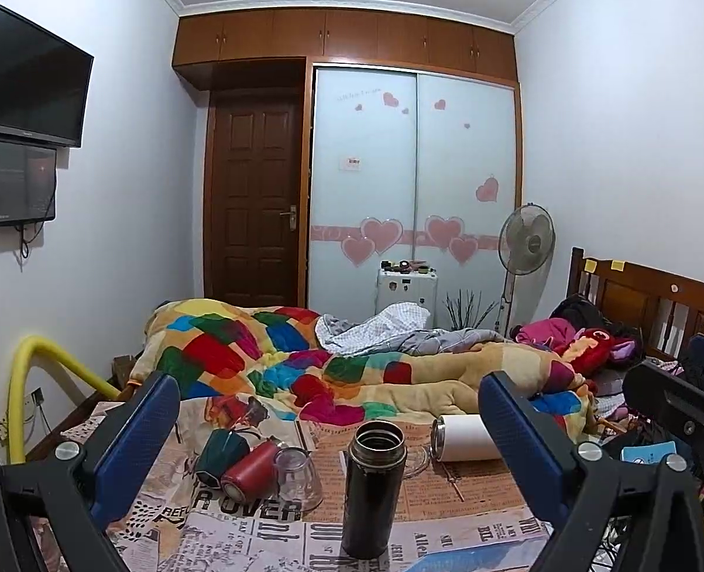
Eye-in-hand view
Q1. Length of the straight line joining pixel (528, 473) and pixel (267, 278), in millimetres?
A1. 3060

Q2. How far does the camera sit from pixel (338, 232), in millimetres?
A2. 2414

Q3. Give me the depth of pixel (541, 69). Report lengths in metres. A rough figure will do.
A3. 1.86

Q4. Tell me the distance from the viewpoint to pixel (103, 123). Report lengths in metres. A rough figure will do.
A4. 1.38

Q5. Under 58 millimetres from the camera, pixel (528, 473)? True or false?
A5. false

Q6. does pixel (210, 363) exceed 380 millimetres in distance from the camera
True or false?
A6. true

